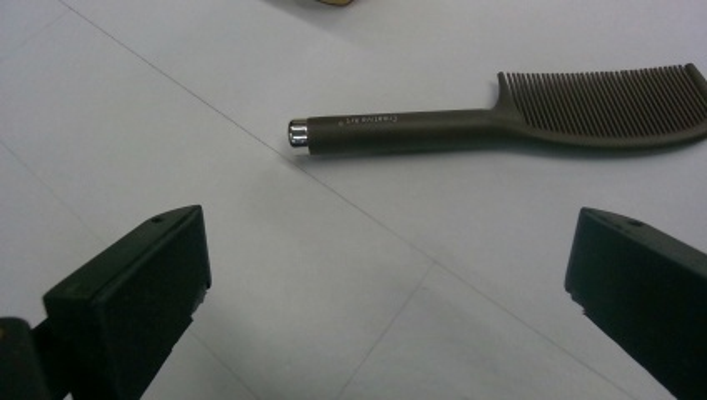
Input: Tell me the distance between the camera and the comb near [501, 124]. I need it in mm.
Output: About 178 millimetres
Input: Has the spot at pixel [386, 250] got more than 110 millimetres of space between it and the camera? (Y/N)
Output: Y
Input: ok so the spot at pixel [592, 265] and the spot at pixel [264, 240], which one is further away from the camera in this shot
Output: The spot at pixel [264, 240]
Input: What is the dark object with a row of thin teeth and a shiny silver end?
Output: It is a comb with a long handle.
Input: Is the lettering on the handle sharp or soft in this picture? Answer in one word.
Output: Soft
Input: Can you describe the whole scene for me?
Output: A dark comb with a silver-tipped handle lies on a pale surface crossed by thin lines. Two dark gripper fingers reach in from the lower left and lower right. A small part of a tan or yellowish object shows at the top edge.
Input: Is the spot at pixel [115, 167] or is the spot at pixel [354, 239] the farther one from the camera?
Output: The spot at pixel [115, 167]
